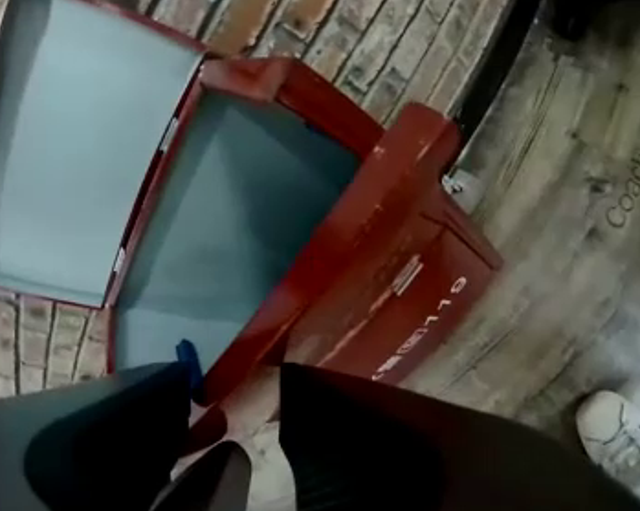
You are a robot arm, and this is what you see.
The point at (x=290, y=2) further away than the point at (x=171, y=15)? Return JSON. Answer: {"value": true}
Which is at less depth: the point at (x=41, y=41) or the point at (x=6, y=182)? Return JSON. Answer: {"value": "point at (x=41, y=41)"}
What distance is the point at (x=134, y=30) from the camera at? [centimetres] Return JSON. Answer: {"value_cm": 17.4}
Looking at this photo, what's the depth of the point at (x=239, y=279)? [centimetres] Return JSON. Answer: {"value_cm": 41.1}
